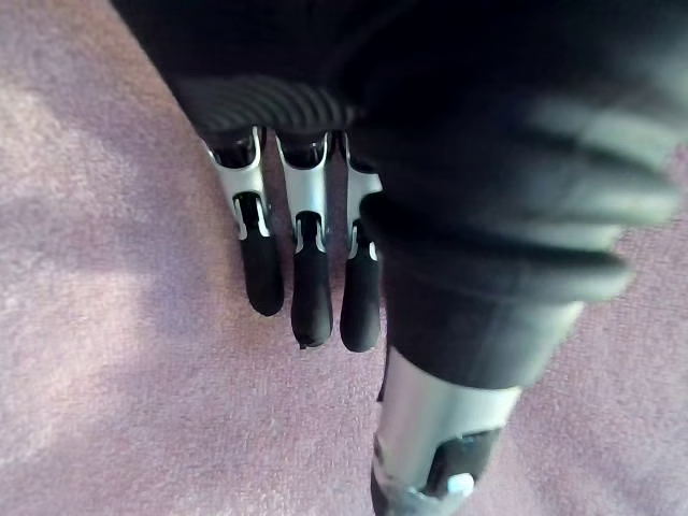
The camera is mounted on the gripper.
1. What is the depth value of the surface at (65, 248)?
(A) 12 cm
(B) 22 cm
(A)
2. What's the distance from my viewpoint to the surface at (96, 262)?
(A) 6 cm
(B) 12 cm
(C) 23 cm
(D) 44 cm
(B)
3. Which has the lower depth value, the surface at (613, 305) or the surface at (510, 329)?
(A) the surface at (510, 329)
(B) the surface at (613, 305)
(A)
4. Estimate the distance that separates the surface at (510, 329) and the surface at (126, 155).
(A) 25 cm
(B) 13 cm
(B)
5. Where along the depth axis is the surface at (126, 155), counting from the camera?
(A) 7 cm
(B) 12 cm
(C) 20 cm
(B)
